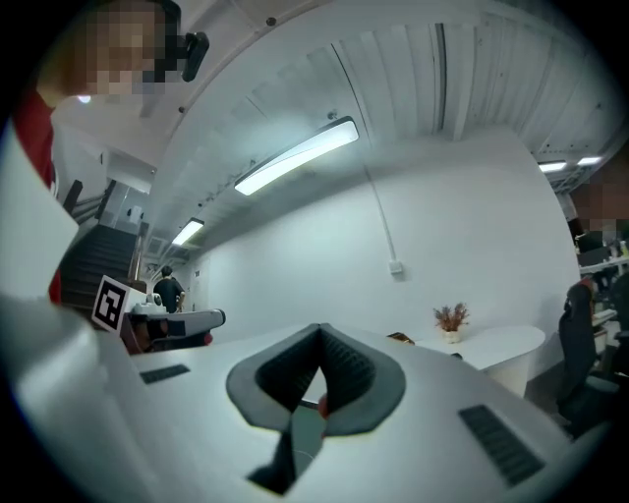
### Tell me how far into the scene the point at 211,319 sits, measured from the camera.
6.8 inches

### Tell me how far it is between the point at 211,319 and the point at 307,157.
49.2 inches

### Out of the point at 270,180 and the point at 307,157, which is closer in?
the point at 307,157

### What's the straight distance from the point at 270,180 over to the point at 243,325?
70.3 inches

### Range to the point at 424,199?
42.9 inches

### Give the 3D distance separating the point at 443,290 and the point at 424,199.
30.0 inches

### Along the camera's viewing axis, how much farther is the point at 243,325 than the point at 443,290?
31.8 inches

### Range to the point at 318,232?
58.9 inches

